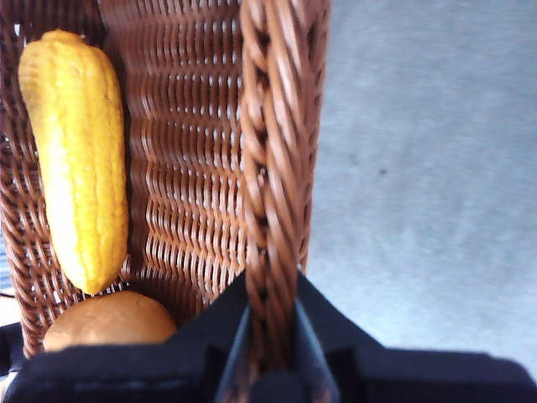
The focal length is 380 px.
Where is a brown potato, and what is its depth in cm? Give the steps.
Pixel: (109, 321)
Opposite edges: (53, 323), (168, 314)
Span in the image = √((168 - 53)² + (323 - 314)²) = 115 px
Real span ≈ 5.9 cm
Distance = focal length · real span / span in the image = 380 · 5.9 / 115 = 19.5 cm
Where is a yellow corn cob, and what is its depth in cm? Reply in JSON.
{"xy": [75, 155], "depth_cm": 18.8}
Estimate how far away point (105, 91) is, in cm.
19.4
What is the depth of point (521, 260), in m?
0.245
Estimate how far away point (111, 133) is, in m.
0.199
